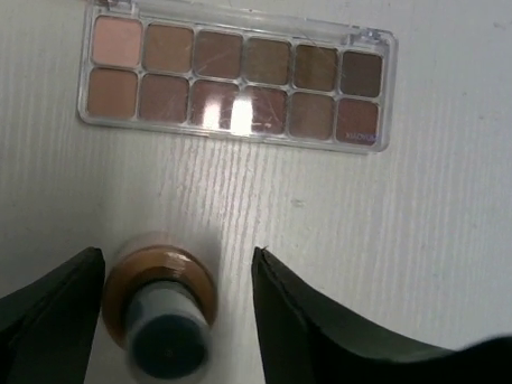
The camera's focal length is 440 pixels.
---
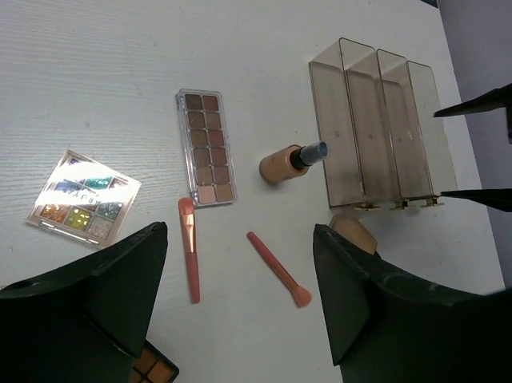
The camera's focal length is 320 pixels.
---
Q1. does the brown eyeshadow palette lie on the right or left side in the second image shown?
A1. left

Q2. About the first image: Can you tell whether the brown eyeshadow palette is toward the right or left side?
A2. left

